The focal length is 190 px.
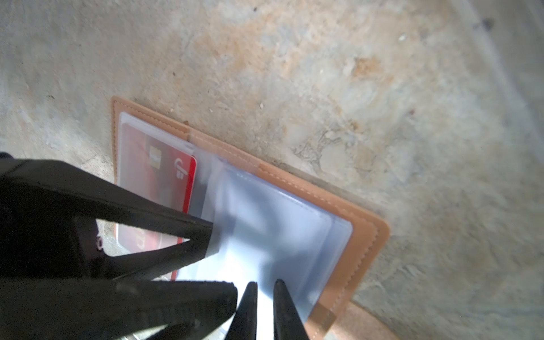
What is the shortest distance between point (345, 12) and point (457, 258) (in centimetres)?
9.1

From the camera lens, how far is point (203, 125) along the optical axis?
102 millimetres

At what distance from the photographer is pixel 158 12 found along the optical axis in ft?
0.321

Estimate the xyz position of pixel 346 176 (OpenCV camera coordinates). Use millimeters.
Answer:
(34, -2, 78)

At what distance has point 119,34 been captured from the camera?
0.367ft

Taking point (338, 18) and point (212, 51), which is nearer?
point (338, 18)

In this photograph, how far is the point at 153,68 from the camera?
0.107 meters

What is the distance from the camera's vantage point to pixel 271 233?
97 mm

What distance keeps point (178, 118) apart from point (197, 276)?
0.308ft

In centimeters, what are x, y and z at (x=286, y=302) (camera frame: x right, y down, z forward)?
(1.0, 4.5, 7.7)

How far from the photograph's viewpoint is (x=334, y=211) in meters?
0.083

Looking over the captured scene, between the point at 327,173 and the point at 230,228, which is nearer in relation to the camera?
the point at 327,173

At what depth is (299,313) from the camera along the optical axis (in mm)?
100

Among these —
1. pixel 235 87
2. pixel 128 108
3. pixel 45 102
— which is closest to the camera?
pixel 235 87

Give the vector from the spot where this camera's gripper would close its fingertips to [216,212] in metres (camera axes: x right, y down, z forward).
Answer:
(-0.025, -0.035, 0.014)

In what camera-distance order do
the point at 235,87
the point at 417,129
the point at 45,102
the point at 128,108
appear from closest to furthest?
1. the point at 417,129
2. the point at 235,87
3. the point at 128,108
4. the point at 45,102

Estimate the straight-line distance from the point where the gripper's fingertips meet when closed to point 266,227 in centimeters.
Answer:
3.0

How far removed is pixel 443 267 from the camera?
0.071 m

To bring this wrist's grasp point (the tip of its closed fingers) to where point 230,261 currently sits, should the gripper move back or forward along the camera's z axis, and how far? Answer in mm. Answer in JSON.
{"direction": "forward", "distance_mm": 18}

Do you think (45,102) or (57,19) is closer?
(57,19)

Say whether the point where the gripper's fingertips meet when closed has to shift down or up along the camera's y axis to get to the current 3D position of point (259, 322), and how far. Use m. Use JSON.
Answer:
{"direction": "down", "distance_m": 0.028}

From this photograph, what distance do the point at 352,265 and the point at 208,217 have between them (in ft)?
0.254

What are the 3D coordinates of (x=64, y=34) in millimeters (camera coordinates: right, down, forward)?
(-138, -97, 133)

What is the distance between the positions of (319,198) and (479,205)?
0.052 meters

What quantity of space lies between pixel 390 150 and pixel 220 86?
78mm

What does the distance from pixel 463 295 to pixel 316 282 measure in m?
0.054

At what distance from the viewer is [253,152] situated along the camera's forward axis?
0.306 ft
